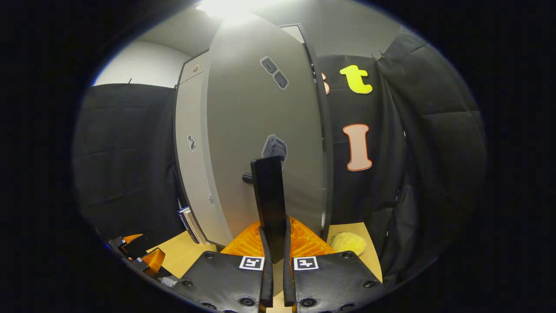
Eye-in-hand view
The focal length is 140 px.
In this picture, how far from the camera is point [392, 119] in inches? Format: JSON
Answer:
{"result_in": 24.9}
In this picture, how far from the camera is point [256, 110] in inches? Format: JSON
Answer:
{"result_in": 5.7}
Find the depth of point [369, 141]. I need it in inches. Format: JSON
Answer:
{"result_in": 28.5}
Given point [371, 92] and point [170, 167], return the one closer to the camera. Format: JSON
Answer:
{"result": "point [371, 92]"}
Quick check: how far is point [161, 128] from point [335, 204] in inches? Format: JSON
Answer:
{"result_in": 53.9}
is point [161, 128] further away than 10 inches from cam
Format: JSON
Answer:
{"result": true}
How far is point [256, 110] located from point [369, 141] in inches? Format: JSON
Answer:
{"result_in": 32.3}
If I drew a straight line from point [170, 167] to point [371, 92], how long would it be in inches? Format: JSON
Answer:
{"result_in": 60.6}
